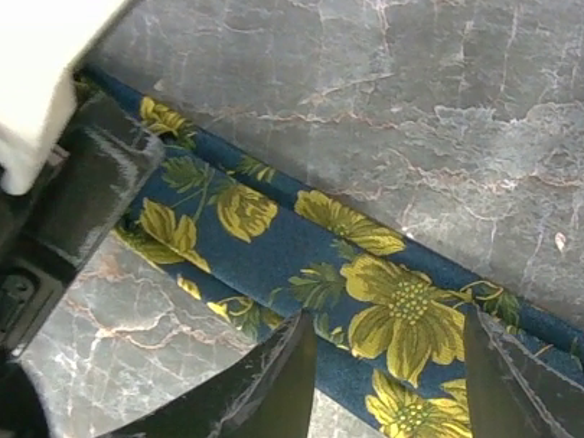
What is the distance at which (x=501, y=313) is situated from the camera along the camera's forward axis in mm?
187

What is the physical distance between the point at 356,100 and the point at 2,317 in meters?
0.13

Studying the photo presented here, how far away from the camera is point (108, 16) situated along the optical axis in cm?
11.5

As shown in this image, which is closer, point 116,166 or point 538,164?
point 116,166

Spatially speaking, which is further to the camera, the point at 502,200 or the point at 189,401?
the point at 502,200

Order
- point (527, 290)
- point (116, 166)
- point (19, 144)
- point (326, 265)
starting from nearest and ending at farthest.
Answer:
point (19, 144) → point (116, 166) → point (527, 290) → point (326, 265)

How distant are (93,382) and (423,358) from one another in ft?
0.49

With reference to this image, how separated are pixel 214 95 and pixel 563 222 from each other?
0.14m

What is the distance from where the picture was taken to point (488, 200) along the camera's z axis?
0.20 m

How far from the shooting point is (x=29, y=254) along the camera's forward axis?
17.8 centimetres

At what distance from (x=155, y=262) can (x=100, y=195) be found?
0.08 m

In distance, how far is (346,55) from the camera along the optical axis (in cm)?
22.4

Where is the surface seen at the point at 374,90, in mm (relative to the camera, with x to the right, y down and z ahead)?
(29, -45, 218)

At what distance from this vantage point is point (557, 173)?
18.5 centimetres

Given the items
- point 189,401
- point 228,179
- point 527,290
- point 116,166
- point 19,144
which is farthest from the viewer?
point 228,179

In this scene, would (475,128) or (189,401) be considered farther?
(475,128)

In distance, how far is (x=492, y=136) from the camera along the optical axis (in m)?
0.20

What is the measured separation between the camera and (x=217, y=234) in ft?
0.75

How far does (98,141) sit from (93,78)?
0.13 meters

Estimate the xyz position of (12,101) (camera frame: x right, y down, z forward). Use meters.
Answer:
(-0.053, -0.023, 0.133)

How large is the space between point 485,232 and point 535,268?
0.02 m

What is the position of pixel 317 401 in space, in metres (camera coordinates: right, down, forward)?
(0.010, 0.065, 0.221)

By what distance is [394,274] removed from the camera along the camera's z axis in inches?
7.94
